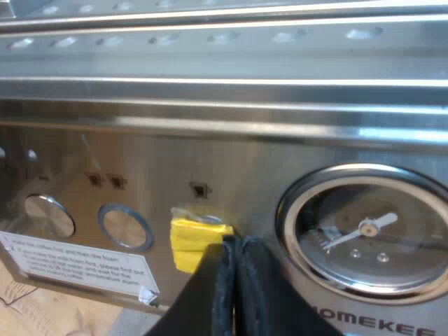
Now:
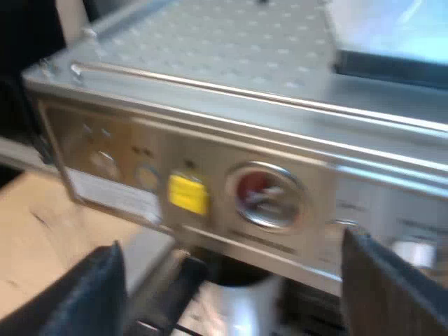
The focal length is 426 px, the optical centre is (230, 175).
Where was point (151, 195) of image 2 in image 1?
[138, 258]
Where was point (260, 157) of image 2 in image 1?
[351, 154]
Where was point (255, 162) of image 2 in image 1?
[339, 166]
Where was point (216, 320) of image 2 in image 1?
out of view
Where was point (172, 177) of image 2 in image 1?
[169, 220]
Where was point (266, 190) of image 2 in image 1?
[367, 221]
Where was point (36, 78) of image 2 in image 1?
out of view
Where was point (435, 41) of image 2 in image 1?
out of view
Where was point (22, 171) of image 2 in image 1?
out of view
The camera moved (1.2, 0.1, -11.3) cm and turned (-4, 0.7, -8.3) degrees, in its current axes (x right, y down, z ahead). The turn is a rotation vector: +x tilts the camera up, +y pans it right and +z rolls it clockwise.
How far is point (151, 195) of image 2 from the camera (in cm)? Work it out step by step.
Same point in image 1: (138, 258)
Lens distortion: small
Without the rotation = (138, 258) rotated by (4, -0.7, 8.3) degrees = (125, 213)
Parallax in x = 125 - 151 = -26 px
Pixels from centre = 125 - 230 = -105 px
Depth = (focal length * move right - pixels from centre * move ahead) / parallax = (426 * 1.2 - (-105) * (-11.3)) / (-26) = (511.2 - 1186.5) / (-26) = -675.3 / (-26) = 26.0 cm
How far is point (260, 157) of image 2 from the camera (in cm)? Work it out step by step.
Same point in image 1: (351, 154)
Lens distortion: small
Without the rotation = (351, 154) rotated by (4, -0.7, 8.3) degrees = (350, 142)
Parallax in x = 350 - 260 = 90 px
Pixels from centre = 350 - 230 = 120 px
Depth = (focal length * move right - pixels from centre * move ahead) / parallax = (426 * 1.2 - 120 * (-11.3)) / 90 = (511.2 - (-1356)) / 90 = 1867.2 / 90 = 20.7 cm
